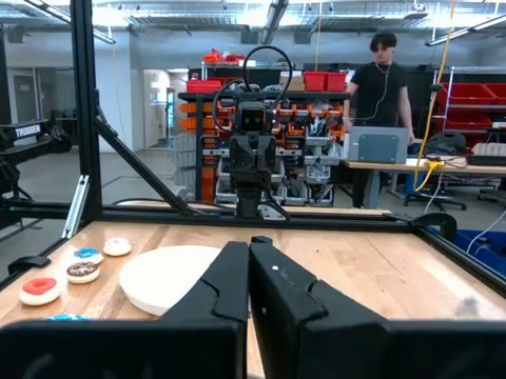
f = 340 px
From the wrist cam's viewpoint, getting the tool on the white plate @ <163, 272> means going down.
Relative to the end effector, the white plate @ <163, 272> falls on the left.
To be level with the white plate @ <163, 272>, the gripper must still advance 35.0 cm.
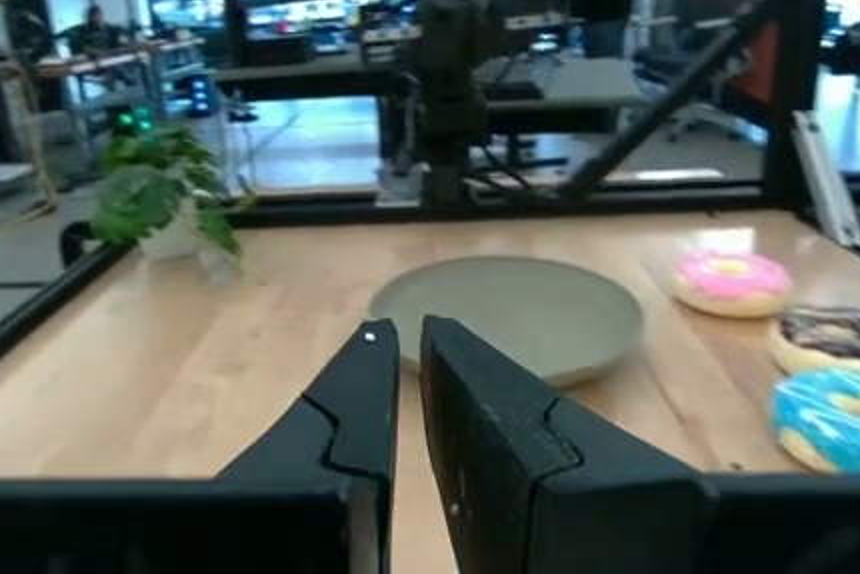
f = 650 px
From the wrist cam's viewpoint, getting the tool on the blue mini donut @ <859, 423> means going down.
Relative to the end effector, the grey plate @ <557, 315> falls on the right.
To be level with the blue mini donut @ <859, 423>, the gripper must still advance 17.7 cm.
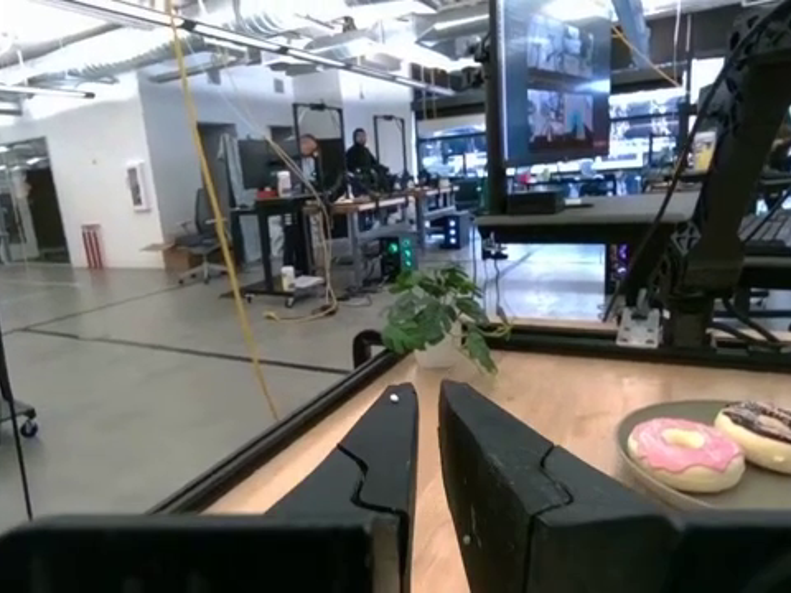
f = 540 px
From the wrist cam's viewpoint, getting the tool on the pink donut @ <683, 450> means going down.
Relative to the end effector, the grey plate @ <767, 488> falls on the right.
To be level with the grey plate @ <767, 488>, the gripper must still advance 23.7 cm.
